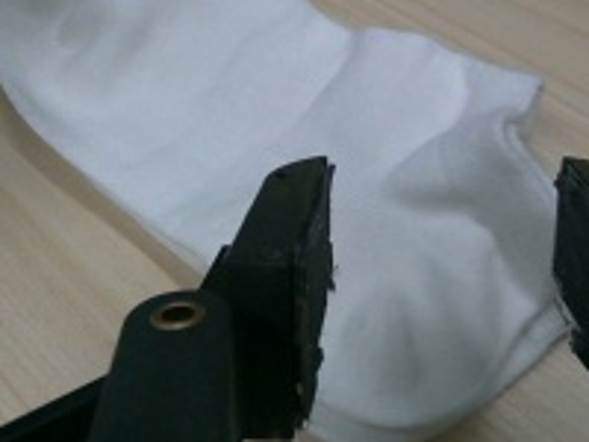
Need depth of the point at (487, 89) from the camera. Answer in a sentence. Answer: The point at (487, 89) appears at a camera distance of 15.7 centimetres.
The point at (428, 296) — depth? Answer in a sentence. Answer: In this image, the depth of the point at (428, 296) is roughly 14.1 centimetres.
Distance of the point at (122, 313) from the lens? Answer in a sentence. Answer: The photo places the point at (122, 313) at a depth of 15.9 centimetres.
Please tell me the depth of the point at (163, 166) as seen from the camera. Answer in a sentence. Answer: From the lens, the point at (163, 166) is about 17.2 centimetres away.
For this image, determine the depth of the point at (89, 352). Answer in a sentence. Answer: In this image, the depth of the point at (89, 352) is roughly 15.5 centimetres.
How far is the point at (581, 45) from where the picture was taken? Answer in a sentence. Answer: From the lens, the point at (581, 45) is about 17.8 centimetres away.
